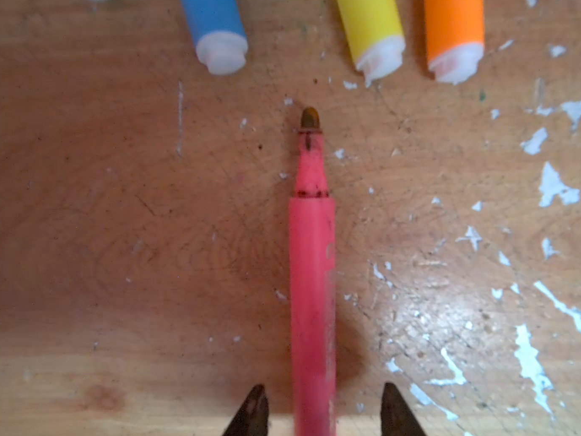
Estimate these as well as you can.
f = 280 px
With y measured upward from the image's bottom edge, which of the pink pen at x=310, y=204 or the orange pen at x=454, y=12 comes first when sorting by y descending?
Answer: the orange pen
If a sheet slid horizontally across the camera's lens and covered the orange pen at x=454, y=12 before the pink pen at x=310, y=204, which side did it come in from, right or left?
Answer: right
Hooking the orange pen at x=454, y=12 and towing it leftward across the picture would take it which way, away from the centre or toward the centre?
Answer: toward the centre
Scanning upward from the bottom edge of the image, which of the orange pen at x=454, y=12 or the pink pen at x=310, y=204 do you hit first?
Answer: the pink pen
